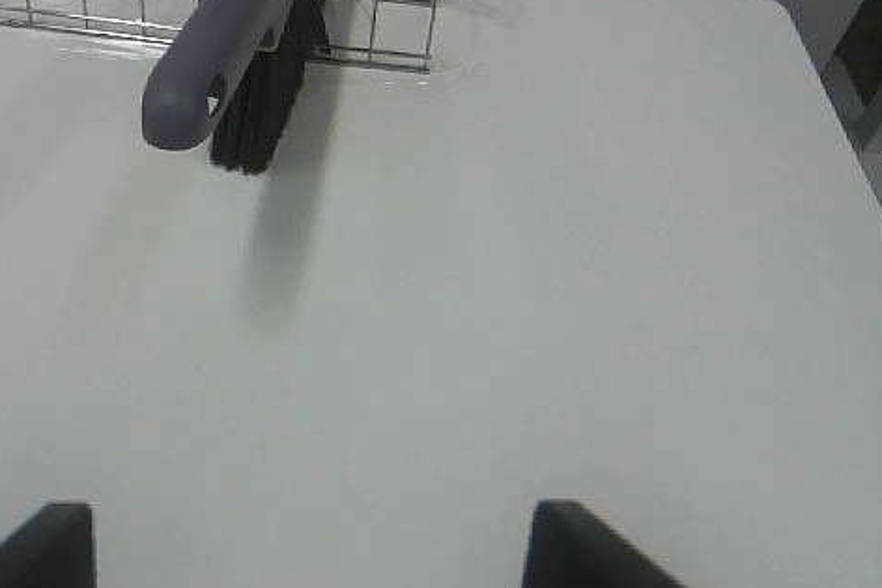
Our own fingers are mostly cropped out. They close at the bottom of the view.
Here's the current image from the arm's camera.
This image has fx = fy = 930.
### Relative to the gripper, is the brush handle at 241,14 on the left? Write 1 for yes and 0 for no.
1

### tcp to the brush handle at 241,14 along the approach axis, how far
Roughly 31.0 centimetres.

